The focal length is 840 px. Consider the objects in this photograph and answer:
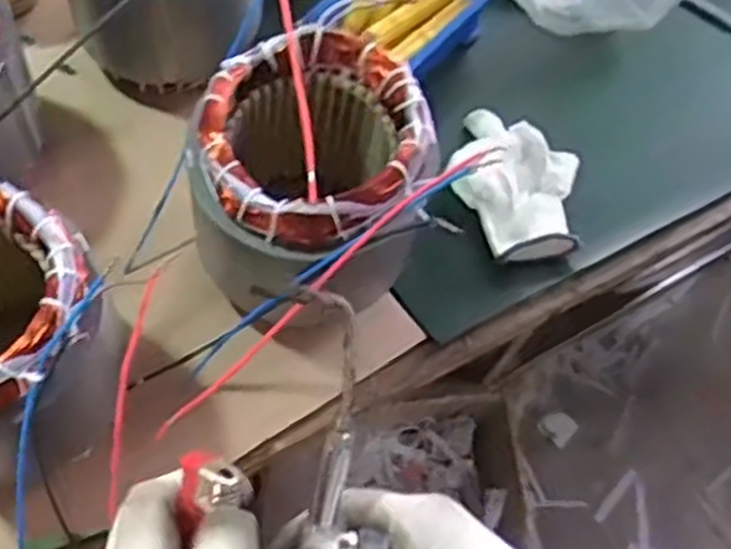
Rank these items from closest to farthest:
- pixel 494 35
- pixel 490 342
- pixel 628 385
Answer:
pixel 490 342, pixel 494 35, pixel 628 385

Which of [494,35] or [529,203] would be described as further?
[494,35]

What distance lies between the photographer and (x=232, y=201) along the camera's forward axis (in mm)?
493

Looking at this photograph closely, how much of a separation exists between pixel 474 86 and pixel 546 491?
90.8 cm

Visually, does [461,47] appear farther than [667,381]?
No

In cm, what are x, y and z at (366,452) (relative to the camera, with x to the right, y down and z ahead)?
(-0.2, 26.3, 122.3)

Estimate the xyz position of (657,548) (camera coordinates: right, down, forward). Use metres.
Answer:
(0.492, 0.476, 1.503)

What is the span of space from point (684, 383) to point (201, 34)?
1.312 meters

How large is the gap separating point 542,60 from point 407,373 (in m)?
0.319

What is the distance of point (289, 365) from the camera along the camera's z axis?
0.610 meters

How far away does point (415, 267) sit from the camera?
2.119 ft

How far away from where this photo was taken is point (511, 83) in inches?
31.00

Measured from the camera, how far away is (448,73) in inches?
30.95

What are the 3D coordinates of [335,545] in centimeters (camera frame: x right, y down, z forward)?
(-1.1, 10.0, 30.3)

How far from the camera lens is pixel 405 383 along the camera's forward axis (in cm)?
62.9

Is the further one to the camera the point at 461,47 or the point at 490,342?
the point at 461,47

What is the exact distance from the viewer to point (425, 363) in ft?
2.066

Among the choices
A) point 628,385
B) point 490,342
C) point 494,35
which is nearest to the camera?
point 490,342

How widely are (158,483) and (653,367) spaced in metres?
1.530

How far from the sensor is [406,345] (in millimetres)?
633

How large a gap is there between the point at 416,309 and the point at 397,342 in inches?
1.15

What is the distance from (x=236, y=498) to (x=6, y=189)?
0.284 meters

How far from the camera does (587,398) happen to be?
159.9 cm
